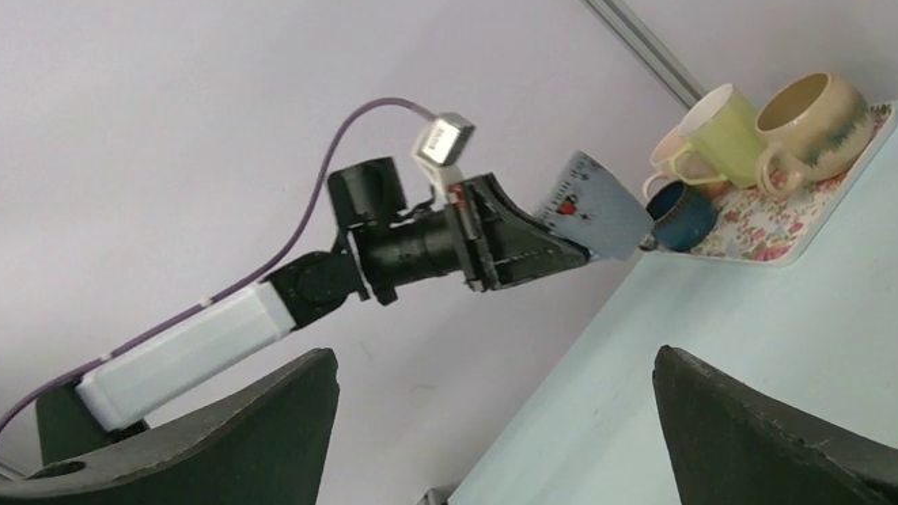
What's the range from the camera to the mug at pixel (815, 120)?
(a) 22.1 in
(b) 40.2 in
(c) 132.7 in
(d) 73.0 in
a
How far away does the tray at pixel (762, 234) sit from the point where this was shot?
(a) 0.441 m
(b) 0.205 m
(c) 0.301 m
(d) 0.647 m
d
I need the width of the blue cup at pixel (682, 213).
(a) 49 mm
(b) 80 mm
b
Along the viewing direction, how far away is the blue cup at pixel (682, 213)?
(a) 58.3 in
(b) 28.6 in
b
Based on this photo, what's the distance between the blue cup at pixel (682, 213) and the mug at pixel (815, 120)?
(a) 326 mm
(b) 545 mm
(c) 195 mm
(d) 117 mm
c
